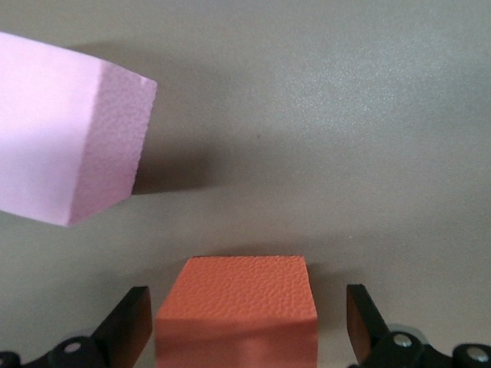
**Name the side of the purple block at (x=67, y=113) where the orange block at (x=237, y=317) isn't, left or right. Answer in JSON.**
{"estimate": "left"}

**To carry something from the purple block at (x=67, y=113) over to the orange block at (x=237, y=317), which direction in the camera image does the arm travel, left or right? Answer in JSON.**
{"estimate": "right"}

